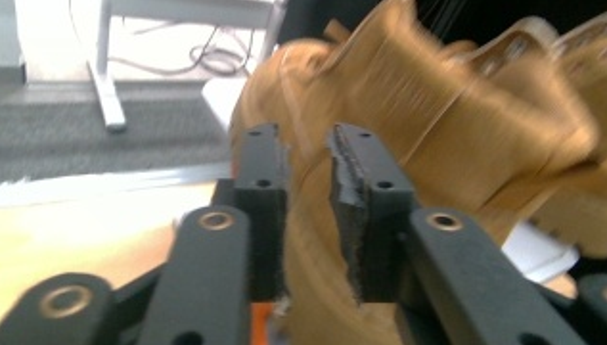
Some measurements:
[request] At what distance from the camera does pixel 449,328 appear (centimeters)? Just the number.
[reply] 6.2
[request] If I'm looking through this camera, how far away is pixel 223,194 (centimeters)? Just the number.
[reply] 9.2
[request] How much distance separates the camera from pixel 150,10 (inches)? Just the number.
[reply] 61.7
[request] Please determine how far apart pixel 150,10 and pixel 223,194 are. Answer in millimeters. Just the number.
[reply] 1707
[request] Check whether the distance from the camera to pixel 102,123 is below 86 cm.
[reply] No.
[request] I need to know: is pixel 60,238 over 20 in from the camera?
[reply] No.
